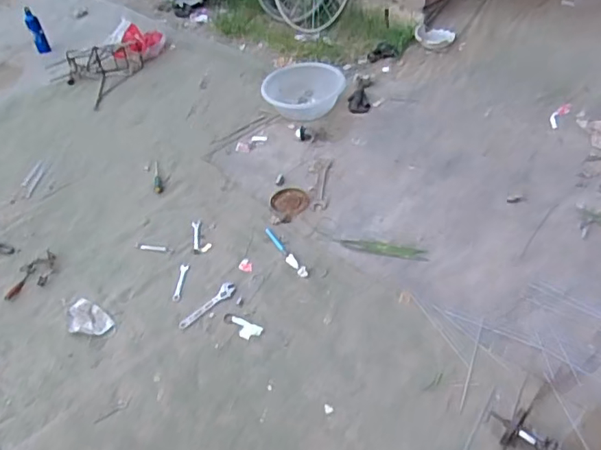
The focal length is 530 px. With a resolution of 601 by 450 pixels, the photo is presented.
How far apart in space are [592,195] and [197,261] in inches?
48.80

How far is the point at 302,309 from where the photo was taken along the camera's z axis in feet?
4.867

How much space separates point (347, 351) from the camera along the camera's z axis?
54.06 inches

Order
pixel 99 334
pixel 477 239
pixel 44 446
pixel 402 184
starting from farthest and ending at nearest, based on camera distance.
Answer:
1. pixel 402 184
2. pixel 477 239
3. pixel 99 334
4. pixel 44 446

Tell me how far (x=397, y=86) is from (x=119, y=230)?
4.324 ft

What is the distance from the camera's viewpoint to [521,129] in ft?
6.508

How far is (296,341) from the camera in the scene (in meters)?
1.413

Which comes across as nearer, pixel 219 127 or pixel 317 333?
pixel 317 333

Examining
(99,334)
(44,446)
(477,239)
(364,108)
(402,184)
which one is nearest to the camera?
(44,446)

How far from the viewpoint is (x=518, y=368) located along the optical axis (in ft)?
4.135

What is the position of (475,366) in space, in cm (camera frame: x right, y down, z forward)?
(42.3, 34.3, 129.4)

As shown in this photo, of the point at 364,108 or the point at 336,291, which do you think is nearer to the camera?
the point at 336,291

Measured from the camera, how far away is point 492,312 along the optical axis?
1429 mm

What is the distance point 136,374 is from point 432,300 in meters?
0.812

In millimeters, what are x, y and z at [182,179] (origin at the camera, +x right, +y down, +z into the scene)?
(-422, -164, 1917)

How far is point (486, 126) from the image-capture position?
2042 mm

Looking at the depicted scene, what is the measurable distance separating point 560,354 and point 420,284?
39.2cm

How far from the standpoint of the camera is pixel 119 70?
2599 mm

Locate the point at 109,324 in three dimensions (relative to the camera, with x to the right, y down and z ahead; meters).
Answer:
(-0.522, 0.271, 1.460)

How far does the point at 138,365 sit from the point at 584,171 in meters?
1.485

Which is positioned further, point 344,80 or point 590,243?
point 344,80

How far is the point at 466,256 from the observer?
1.579 meters

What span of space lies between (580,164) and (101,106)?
1999 mm
